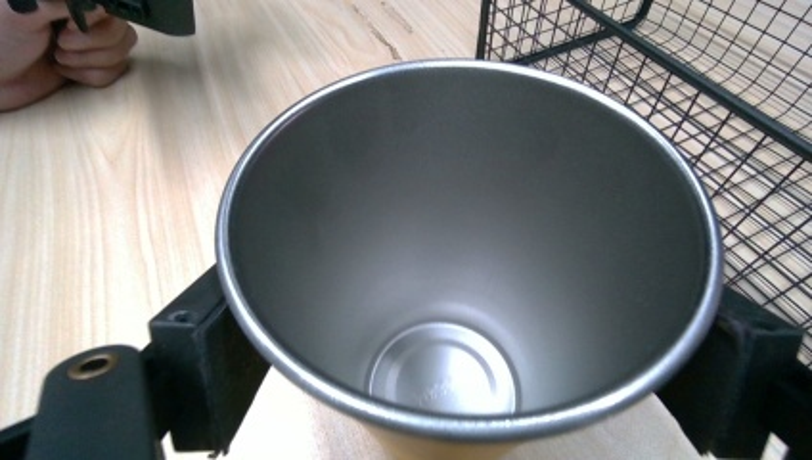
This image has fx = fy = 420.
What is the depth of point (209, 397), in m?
0.07
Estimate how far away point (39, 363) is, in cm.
17.3
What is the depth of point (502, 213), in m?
0.11
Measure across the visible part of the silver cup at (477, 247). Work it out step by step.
Actual span ≈ 7.5 cm
Edges: (243, 327), (691, 174)
Span in the image = √((691 - 243)² + (327 - 174)²) = 473 px
